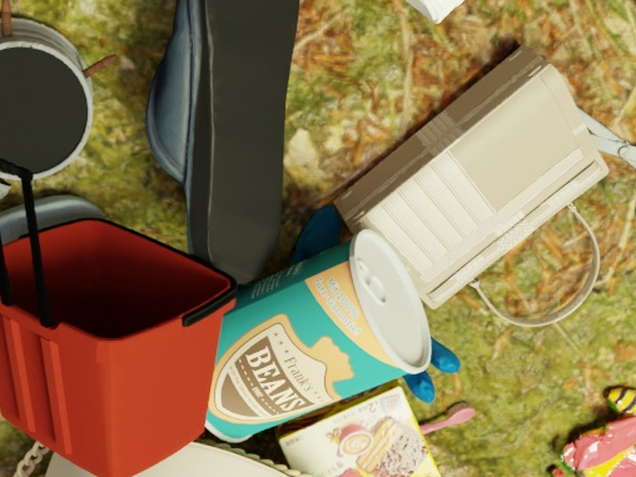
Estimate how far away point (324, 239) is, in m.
0.815
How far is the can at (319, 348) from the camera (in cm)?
77.6
